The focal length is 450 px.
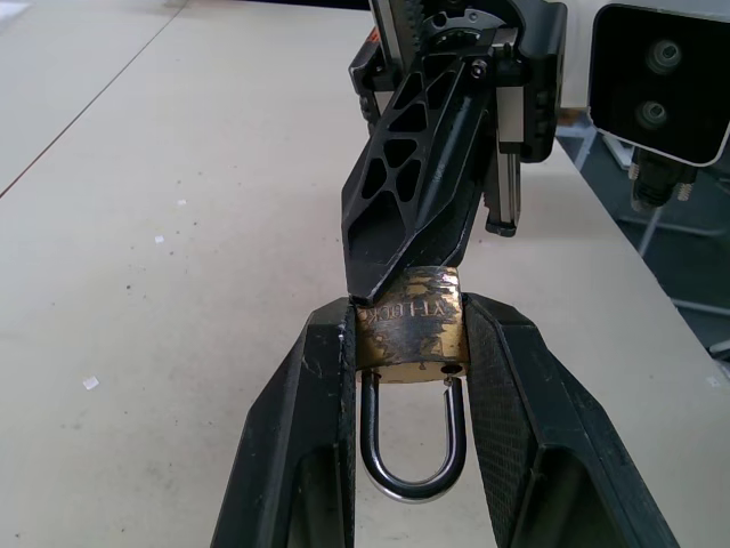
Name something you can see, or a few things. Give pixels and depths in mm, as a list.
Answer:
- small dull yellow-brass padlock (410,340): 90 mm

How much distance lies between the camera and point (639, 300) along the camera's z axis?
0.249 metres

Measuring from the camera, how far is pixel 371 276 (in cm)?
9.5

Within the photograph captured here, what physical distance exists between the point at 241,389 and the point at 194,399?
1.9 centimetres

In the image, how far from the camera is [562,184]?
33.0 cm

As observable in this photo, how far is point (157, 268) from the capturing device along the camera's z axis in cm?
23.3

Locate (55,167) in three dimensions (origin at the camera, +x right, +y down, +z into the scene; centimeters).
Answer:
(-20.2, -7.1, 29.1)

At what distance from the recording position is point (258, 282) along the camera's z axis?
0.231 m

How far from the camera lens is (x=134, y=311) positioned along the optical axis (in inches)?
8.32

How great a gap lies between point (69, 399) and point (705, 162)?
235 millimetres

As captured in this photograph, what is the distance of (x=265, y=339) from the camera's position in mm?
206

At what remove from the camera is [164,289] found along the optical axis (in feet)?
0.731

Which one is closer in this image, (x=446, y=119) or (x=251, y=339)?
(x=446, y=119)

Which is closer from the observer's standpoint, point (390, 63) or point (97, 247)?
point (390, 63)

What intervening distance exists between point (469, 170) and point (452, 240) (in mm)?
20

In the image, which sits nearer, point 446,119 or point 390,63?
point 446,119

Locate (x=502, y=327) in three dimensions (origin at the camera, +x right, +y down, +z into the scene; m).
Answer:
(0.024, 0.009, 0.078)

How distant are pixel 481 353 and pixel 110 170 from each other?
29.5cm
